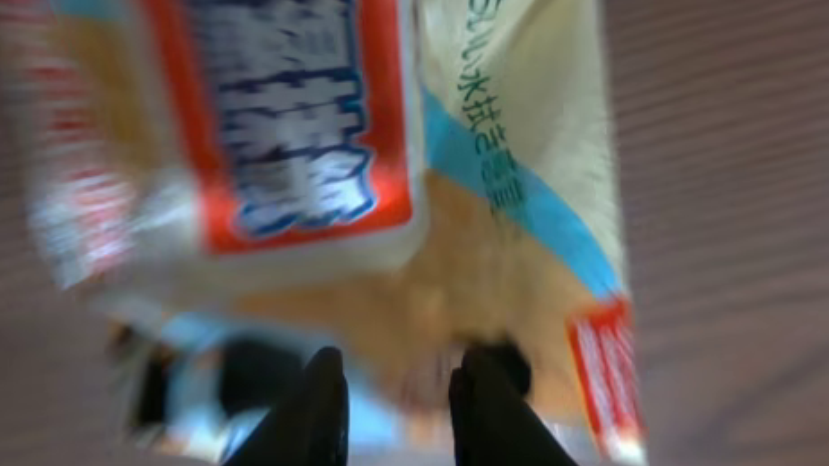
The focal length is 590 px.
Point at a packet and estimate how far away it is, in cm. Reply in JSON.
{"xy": [296, 24], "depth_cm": 12.6}
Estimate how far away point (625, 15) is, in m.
0.139
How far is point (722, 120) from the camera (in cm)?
15.4
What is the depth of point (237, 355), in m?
0.137
